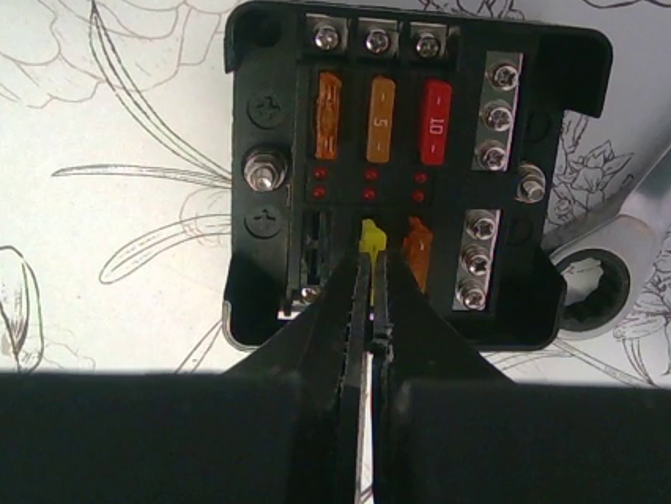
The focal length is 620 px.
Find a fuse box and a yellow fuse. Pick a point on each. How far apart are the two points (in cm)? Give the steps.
Fuse box: pixel (392, 128), depth ≈ 14.8 cm
Yellow fuse: pixel (381, 88), depth ≈ 14.2 cm
Difference across the image ≈ 0.9 cm
Depth difference = 14.8 - 14.2 = 0.6 cm
Total distance = √(difference across the image² + depth difference²) = √(0.9² + 0.6²) = 1.1 cm
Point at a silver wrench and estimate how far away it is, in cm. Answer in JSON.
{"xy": [622, 243], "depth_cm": 18.4}
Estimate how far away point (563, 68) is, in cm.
15.4
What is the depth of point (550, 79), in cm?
15.5
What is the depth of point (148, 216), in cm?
17.5
